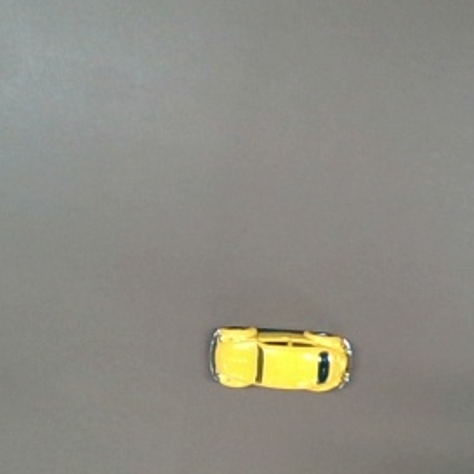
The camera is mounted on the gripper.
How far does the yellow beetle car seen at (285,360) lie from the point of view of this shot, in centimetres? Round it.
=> 52 cm or so.
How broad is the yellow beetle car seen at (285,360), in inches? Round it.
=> My estimate is 2 in.
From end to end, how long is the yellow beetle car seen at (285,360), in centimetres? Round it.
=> Somewhere around 11 cm.
